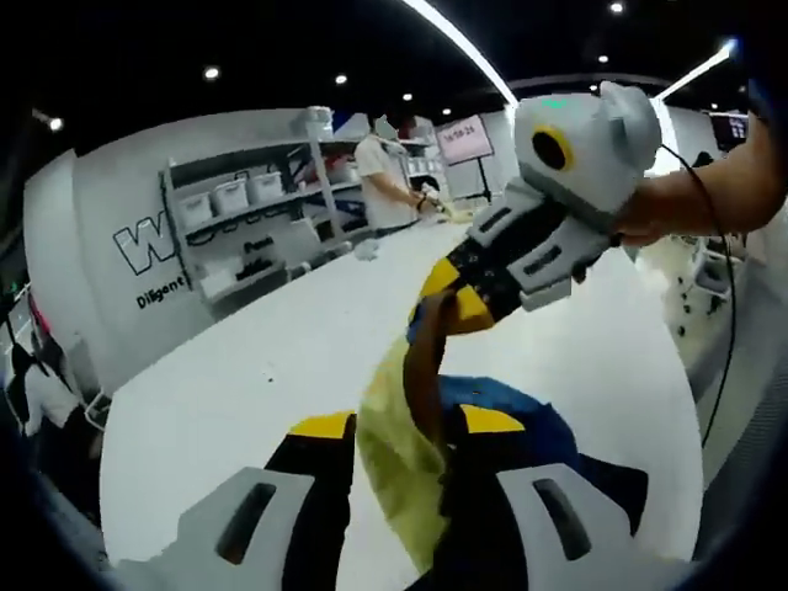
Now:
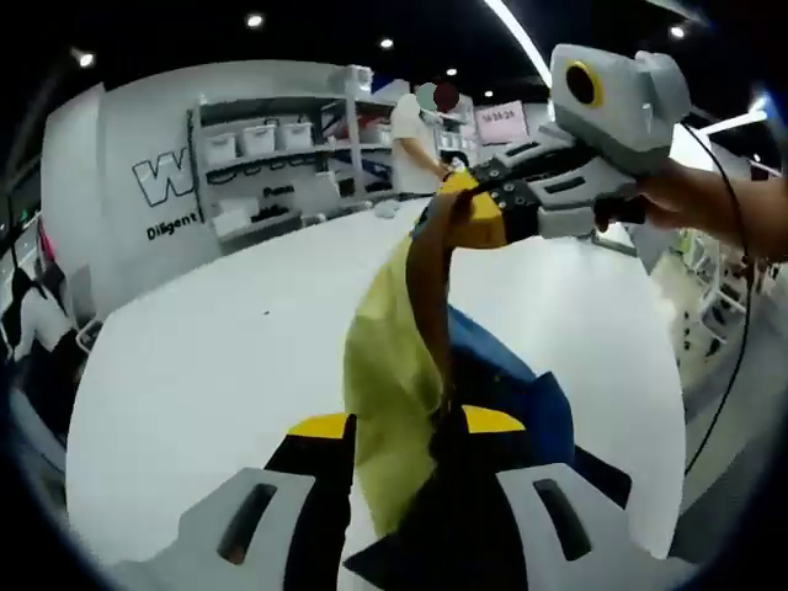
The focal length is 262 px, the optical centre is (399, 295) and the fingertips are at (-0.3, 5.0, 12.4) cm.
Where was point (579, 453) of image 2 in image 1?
[583, 460]
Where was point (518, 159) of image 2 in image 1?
[493, 234]
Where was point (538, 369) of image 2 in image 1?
[539, 396]
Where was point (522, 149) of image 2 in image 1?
[494, 220]
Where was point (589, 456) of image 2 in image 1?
[594, 461]
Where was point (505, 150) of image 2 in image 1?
[478, 225]
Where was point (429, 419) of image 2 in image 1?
[436, 481]
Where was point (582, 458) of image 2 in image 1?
[587, 464]
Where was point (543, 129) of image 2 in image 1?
[511, 187]
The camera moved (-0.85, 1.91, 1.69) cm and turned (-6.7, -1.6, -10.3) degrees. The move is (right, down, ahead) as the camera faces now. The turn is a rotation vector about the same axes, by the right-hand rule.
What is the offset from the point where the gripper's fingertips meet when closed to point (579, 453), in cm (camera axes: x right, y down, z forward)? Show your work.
Same point in image 1: (583, 460)
Lens distortion: too large to triangulate
Estimated depth ≈ 13.6 cm
Right of the camera ≈ 13.7 cm
Down from the camera ≈ 12.1 cm
Offset = (right, down, depth) - fingertips = (13.7, 12.1, 13.6) - (-0.3, 5.0, 12.4) = (14.0, 7.1, 1.2) cm
Between the fingers? no
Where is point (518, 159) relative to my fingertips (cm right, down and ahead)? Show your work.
Same point in image 1: (493, 234)
Lens distortion: too large to triangulate
Estimated depth ≈ 13.1 cm
Right of the camera ≈ 7.2 cm
Down from the camera ≈ -8.2 cm
Offset = (right, down, depth) - fingertips = (7.2, -8.2, 13.1) - (-0.3, 5.0, 12.4) = (7.5, -13.2, 0.7) cm
Between the fingers? no
